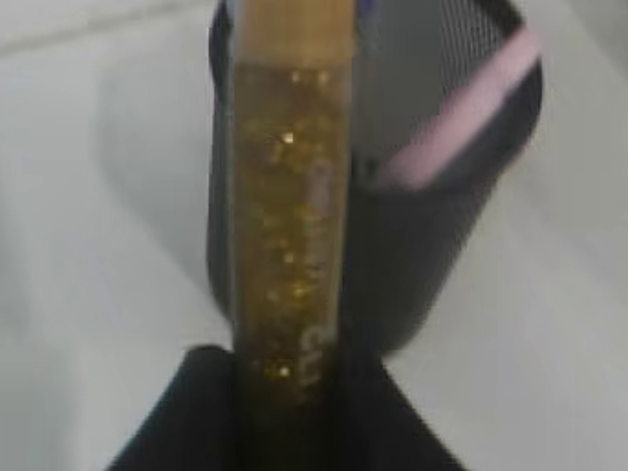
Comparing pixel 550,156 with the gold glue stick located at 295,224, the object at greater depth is pixel 550,156.
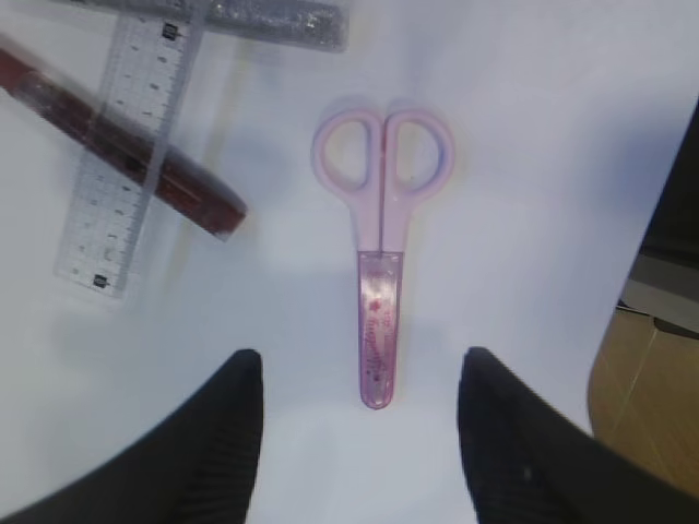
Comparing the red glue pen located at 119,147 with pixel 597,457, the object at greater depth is the red glue pen located at 119,147.
